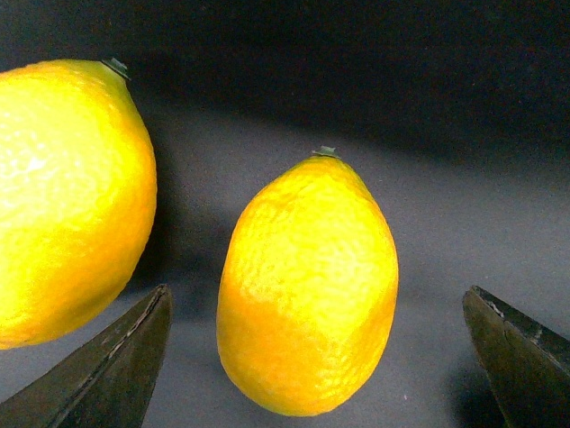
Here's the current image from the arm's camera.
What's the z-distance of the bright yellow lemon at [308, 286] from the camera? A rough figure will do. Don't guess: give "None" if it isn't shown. 92 mm
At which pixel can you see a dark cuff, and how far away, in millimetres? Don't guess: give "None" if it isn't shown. None
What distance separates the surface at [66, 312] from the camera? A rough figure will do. 98 mm
